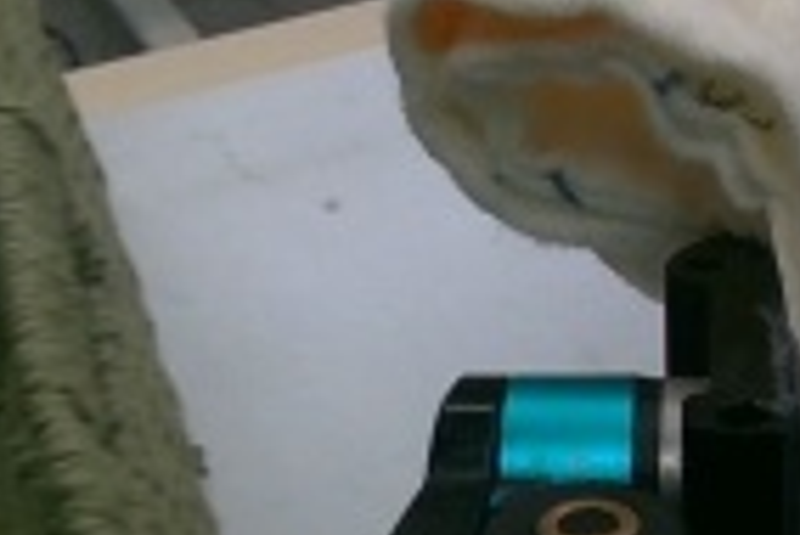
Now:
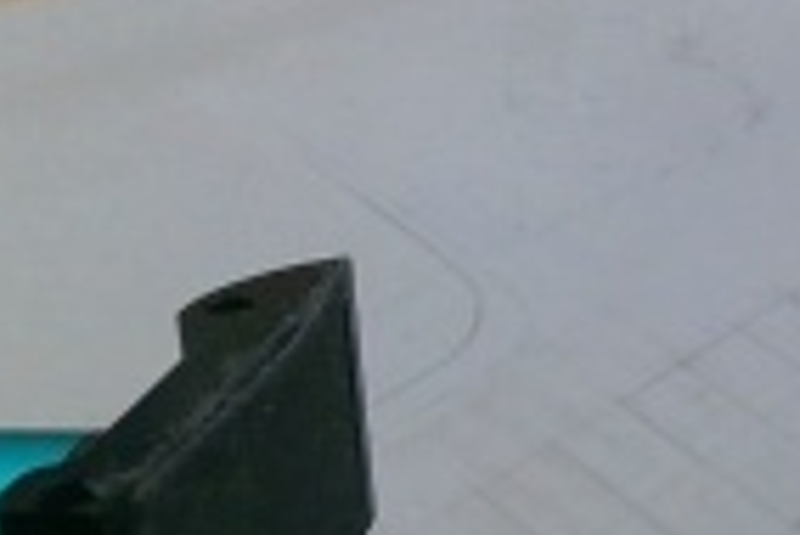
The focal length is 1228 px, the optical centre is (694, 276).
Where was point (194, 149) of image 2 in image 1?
hidden
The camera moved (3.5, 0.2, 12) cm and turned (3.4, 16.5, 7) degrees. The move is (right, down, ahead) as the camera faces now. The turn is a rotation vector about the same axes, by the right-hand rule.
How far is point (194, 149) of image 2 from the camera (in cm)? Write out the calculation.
Same point in image 1: hidden, so can't triangulate
Depth: about 32.9 cm
